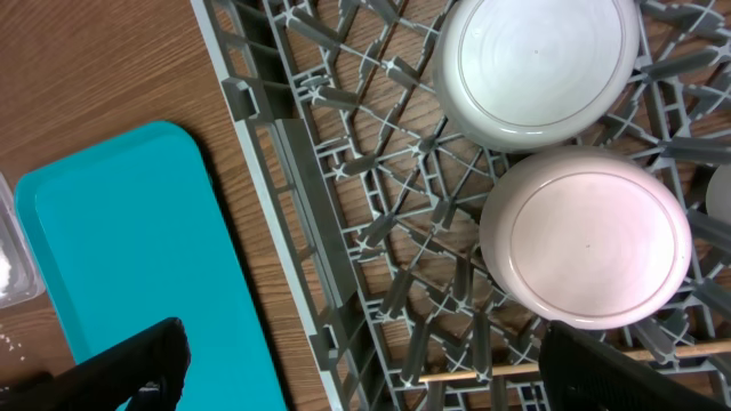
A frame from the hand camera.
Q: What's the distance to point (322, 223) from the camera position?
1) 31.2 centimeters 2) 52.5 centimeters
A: 1
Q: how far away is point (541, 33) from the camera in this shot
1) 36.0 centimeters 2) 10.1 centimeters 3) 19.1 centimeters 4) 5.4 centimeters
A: 3
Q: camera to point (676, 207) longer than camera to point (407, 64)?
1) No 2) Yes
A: 1
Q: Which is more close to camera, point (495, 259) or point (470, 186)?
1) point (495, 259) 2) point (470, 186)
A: 1
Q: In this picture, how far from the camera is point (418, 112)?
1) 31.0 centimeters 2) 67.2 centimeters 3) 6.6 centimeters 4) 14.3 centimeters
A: 1
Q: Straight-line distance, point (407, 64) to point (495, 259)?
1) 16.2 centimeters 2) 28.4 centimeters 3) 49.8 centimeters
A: 1
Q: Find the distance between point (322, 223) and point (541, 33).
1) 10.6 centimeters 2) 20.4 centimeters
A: 2
